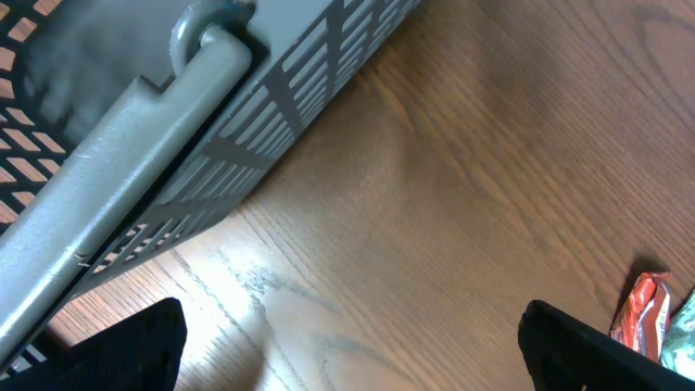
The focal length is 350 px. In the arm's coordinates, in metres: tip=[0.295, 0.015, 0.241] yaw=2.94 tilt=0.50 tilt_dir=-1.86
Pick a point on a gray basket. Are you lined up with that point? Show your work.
Gray basket: pixel (177, 148)
Spot straight below the gripper: (335, 241)
Offset right in the picture ≈ -0.052 m
Offset up in the picture ≈ 0.048 m
Picture right, in the arm's axes = (cos(yaw), sin(yaw)) = (cos(2.94), sin(2.94)) = (-0.980, 0.200)
Picture up, in the arm's axes = (-sin(yaw), cos(yaw)) = (-0.200, -0.980)
Move = offset right · picture right + offset up · picture up = -0.052 · (-0.980, 0.200) + 0.048 · (-0.200, -0.980) = (0.041, -0.057) m
Goal = tip + move = (0.295, 0.015) + (0.041, -0.057) = (0.336, -0.042) m
Distance to move = √(0.041² + (-0.057)²) = 0.070 m
Lined up (within 0.02 m)? 0.070 ≥ 0.02, so no
